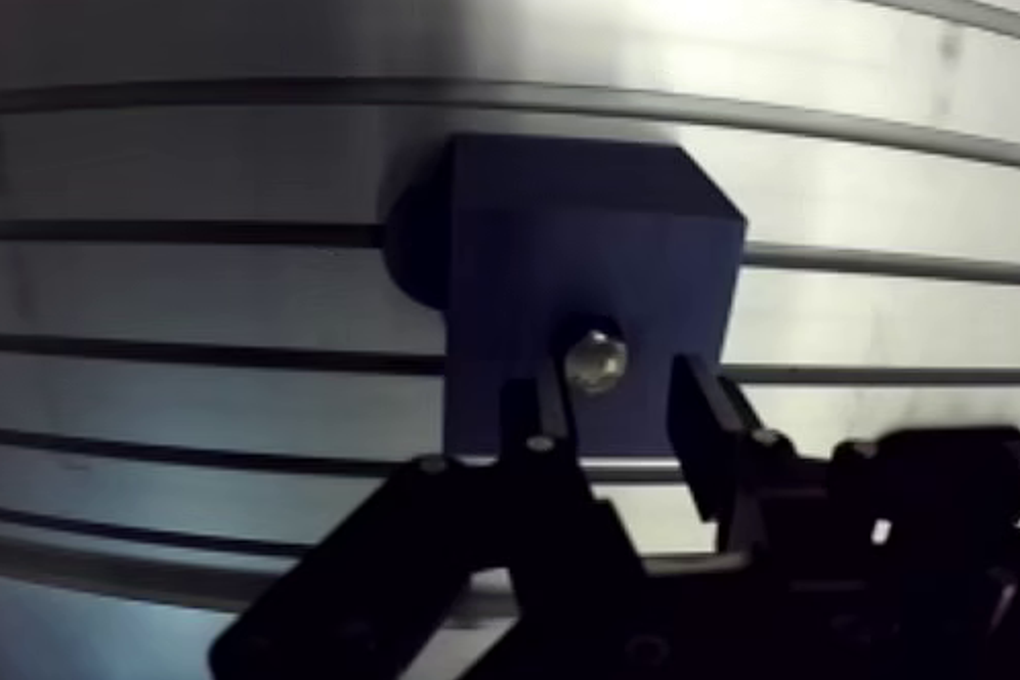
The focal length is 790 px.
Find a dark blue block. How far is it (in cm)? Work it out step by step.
Location: (599, 226)
Endpoints: (449, 294), (730, 298)
Apparent size = √((730 − 449)² + (298 − 294)²) = 281 px
True size ≈ 7.2 cm
Distance = focal length × true size ÷ apparent size = 790 × 7.2 ÷ 281 = 20.2 cm
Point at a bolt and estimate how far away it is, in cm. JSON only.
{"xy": [599, 355], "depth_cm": 19.6}
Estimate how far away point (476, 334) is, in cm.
20.0
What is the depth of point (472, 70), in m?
0.238
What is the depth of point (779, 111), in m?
0.248
